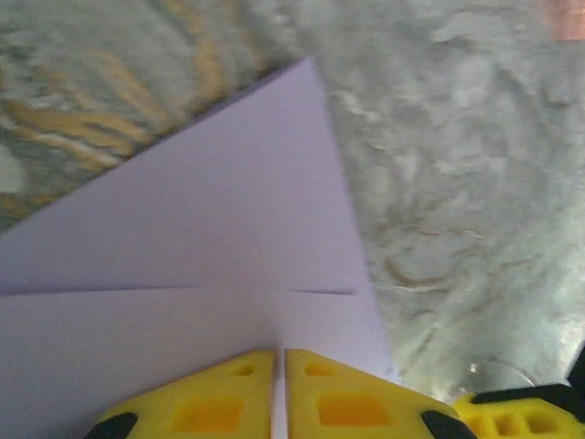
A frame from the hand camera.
Estimate the distance between the fingertips and the paper at (32,365).
Answer: 2.0 inches
